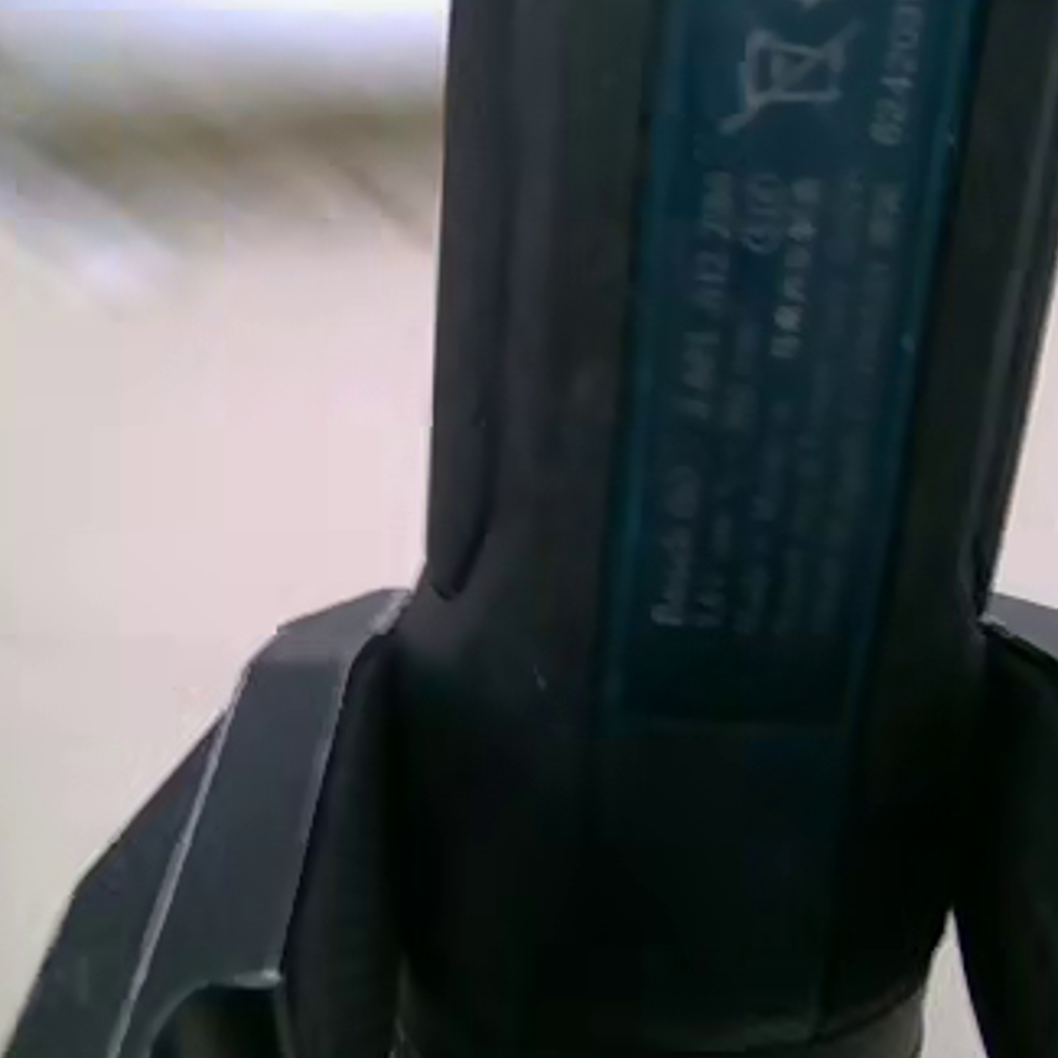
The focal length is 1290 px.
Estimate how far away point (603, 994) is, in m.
0.074
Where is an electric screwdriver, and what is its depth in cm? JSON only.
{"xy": [773, 43], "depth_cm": 5.8}
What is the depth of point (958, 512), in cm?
6.7
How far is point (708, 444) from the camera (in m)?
0.063
